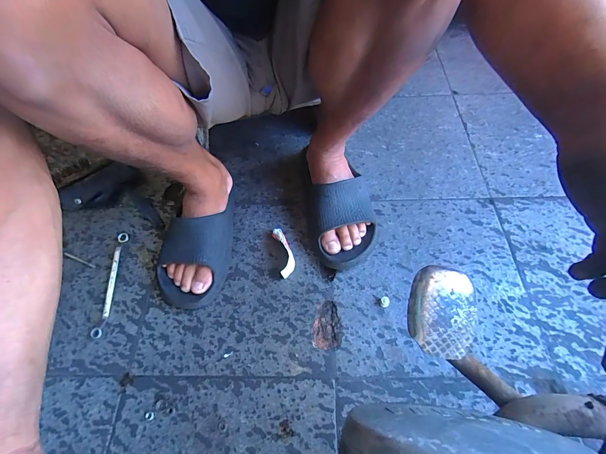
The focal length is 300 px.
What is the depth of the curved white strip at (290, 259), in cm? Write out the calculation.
Edges: (275, 228), (286, 278)
Actual size across the line of sight ≈ 8.8 cm
Size in the image = √((286 - 275)² + (278 - 228)²) = 51 px
Depth = focal length × actual size / size in the image = 300 × 8.8 / 51 = 51.8 cm
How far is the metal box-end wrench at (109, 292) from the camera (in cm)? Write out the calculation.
Edges: (125, 233), (95, 339)
Actual size across the line of sight ≈ 18.9 cm
Size in the image = √((125 - 95)² + (339 - 233)²) = 110 px
Depth = focal length × actual size / size in the image = 300 × 18.9 / 110 = 51.5 cm
